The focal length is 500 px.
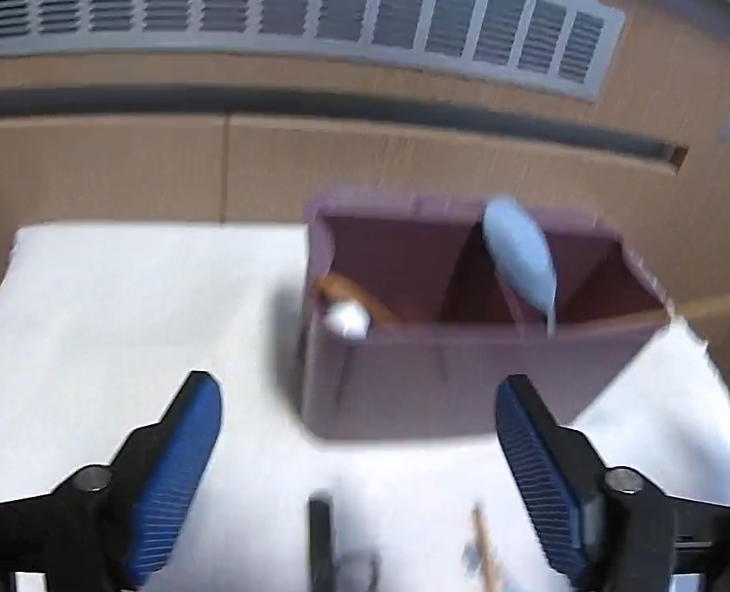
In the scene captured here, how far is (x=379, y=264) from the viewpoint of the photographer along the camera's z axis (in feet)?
0.863

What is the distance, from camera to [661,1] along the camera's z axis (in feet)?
0.984

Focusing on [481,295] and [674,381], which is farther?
[674,381]

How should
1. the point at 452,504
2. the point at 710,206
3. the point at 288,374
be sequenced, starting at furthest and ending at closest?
the point at 710,206
the point at 288,374
the point at 452,504

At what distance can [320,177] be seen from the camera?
370 millimetres

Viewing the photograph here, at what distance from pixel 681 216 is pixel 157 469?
58.7 centimetres

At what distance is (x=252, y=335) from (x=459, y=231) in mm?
144

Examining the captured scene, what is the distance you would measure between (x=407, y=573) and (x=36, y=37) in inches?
15.19

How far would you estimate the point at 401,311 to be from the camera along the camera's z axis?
292 millimetres

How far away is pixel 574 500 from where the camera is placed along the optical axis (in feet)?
0.239

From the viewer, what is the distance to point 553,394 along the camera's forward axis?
0.836ft

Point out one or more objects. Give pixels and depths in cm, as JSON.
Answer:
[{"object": "wooden-handled utensil", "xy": [354, 306], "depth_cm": 20.5}, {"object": "purple organizer", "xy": [476, 371], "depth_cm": 21.8}, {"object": "pale blue spoon", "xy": [520, 258], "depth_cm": 24.3}]

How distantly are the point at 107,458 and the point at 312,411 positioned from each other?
114 millimetres

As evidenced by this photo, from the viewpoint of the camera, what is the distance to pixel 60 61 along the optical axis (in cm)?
25.7

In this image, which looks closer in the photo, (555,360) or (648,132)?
(555,360)

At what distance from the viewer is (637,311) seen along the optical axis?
0.253 m

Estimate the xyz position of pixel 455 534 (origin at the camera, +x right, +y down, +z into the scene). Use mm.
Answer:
(47, 127, 239)

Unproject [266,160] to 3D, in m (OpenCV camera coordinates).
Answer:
(-0.072, -0.098, 0.350)
